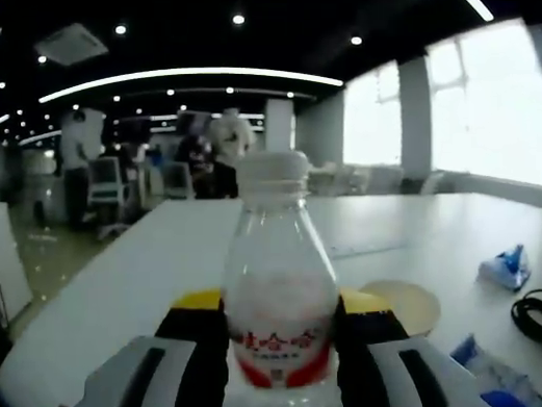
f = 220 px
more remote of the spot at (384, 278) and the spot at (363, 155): spot at (363, 155)
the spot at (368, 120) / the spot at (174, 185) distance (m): 3.42
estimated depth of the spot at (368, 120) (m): 3.58
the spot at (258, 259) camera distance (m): 0.08
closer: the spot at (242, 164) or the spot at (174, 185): spot at (242, 164)
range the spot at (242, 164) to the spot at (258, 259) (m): 0.04
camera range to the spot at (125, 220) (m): 2.53
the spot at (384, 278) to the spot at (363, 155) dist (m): 4.00
